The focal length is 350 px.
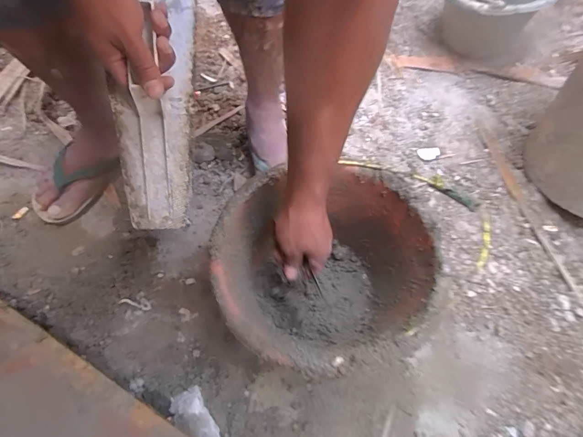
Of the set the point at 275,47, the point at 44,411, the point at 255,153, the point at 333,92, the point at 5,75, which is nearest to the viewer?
the point at 333,92

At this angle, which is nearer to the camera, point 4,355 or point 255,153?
point 4,355

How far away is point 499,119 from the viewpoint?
789 millimetres

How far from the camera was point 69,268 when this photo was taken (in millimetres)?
573

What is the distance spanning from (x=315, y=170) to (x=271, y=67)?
0.938 feet

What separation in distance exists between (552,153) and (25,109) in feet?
3.443

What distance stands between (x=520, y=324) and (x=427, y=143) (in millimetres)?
388

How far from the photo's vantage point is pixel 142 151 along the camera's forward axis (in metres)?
0.441

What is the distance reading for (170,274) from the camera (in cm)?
59.4

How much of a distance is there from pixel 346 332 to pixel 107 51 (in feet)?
1.525

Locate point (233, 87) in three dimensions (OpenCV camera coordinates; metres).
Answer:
(-0.135, -0.304, 0.812)

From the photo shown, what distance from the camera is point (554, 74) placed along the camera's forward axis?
862 millimetres

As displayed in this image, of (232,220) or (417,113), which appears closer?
(232,220)

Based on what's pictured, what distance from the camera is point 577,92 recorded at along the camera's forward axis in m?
0.585

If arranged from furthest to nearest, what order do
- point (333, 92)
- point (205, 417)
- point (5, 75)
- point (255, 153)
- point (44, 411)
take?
point (5, 75) > point (255, 153) > point (205, 417) > point (44, 411) > point (333, 92)

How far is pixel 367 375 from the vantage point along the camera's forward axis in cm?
55.5

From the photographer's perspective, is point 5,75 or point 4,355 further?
point 5,75

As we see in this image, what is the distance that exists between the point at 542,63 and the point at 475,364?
0.770 m

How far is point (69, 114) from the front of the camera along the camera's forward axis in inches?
28.33

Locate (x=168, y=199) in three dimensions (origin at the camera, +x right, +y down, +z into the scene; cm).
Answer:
(-16.2, -2.5, 46.3)

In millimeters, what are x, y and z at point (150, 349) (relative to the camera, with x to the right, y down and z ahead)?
(-218, 203, 542)

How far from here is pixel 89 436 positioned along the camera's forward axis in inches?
15.76

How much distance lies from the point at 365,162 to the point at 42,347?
0.482m
